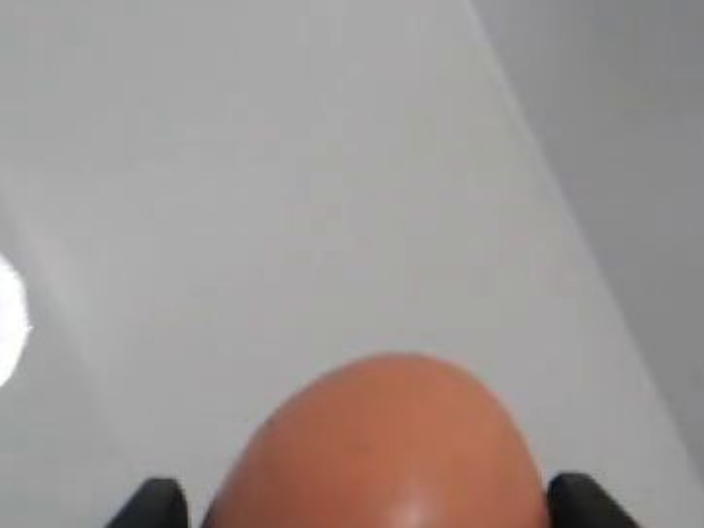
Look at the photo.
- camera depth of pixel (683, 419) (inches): 33.4
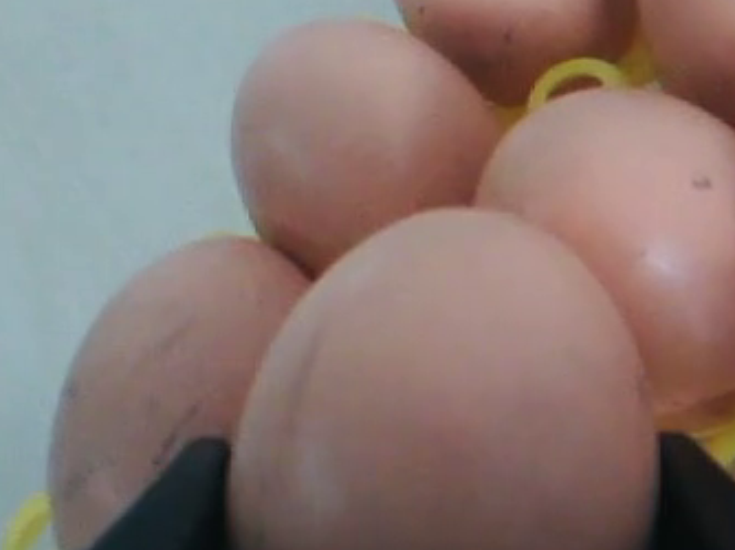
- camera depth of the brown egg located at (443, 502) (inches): 3.6
